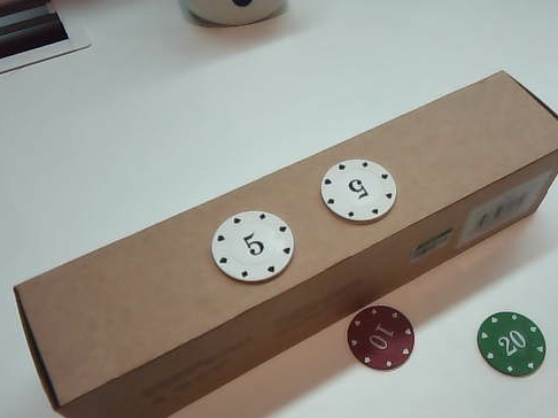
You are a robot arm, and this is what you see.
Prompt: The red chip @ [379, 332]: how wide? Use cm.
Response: 3.8 cm

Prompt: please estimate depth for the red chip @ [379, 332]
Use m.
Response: 0.300 m

